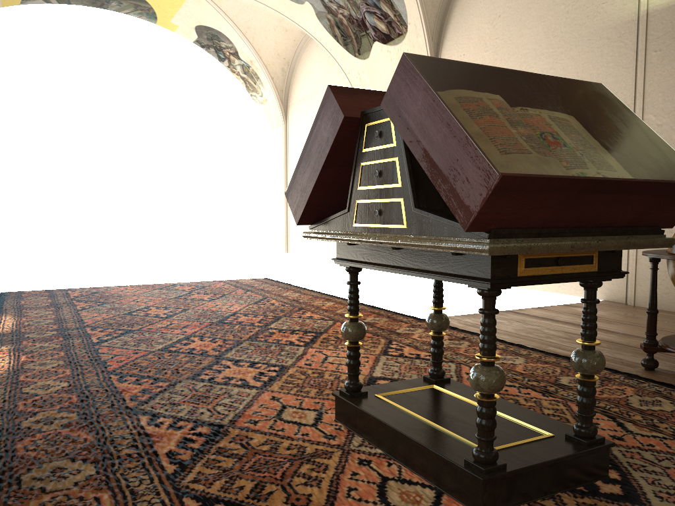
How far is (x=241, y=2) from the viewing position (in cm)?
1579

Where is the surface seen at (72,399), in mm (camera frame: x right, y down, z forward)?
(-1815, 926, 4008)

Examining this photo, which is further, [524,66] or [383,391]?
[524,66]

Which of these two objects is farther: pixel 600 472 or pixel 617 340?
pixel 617 340

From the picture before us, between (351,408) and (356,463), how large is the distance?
476 millimetres

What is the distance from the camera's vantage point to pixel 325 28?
14.2 metres

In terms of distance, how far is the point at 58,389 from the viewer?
4244 millimetres

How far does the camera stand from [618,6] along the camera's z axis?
27.6 feet

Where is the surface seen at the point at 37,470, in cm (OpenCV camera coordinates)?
(-149, 102, 290)

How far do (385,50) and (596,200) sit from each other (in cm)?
1165

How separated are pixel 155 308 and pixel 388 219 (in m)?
5.79

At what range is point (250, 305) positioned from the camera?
8132mm

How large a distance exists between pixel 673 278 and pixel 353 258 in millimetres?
2967

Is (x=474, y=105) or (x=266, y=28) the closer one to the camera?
(x=474, y=105)

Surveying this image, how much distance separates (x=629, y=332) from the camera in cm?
642

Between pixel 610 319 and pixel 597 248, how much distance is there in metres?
5.33

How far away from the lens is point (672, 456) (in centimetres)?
307

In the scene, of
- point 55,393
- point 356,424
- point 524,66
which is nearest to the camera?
point 356,424

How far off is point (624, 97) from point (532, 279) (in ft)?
23.8

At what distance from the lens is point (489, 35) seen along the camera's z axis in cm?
1074

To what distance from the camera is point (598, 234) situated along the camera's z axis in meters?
2.46

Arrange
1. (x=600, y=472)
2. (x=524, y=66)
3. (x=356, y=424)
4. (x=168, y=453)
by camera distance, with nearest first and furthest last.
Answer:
(x=600, y=472) < (x=168, y=453) < (x=356, y=424) < (x=524, y=66)

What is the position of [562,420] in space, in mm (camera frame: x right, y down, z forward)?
(1389, 963, 3607)
